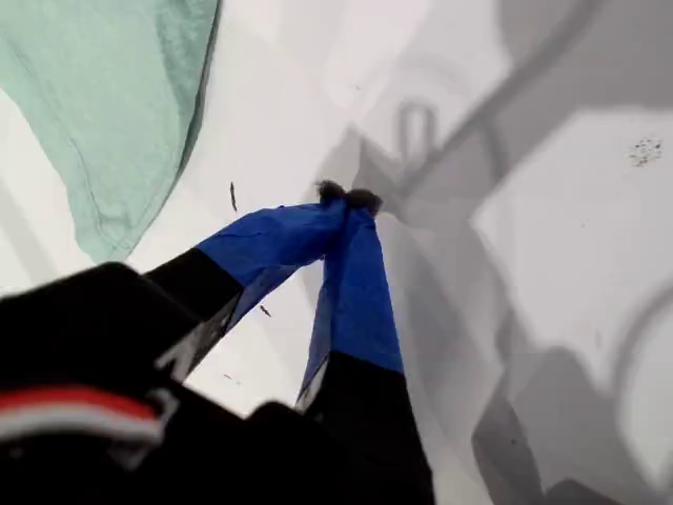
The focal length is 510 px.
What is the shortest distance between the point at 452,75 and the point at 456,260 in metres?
0.059

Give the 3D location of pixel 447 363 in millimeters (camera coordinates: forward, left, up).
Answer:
(188, -41, -40)

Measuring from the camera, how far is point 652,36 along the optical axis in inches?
4.99

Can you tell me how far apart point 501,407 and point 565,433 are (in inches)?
0.82

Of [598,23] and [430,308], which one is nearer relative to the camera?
[598,23]

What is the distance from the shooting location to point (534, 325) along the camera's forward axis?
164 mm

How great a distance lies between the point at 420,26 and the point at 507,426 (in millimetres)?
135

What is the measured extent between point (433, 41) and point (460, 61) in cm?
1.0

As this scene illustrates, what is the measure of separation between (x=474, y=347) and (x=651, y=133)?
0.279 ft

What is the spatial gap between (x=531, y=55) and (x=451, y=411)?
0.405 feet

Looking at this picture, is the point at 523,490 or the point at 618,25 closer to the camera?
the point at 618,25

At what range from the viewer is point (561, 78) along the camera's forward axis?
141 mm

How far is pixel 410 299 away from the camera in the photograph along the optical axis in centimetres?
19.0

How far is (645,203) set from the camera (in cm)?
13.7

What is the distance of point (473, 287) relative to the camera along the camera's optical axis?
174mm

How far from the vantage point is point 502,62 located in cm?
14.8

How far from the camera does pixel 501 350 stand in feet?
0.568

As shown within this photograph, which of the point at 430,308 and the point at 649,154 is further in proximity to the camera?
the point at 430,308

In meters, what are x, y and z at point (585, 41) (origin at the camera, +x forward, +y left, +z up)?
(0.136, -0.066, 0.055)

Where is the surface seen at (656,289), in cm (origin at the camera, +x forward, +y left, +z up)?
(14.0, -8.7, -1.0)

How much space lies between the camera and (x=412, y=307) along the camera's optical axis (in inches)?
7.51
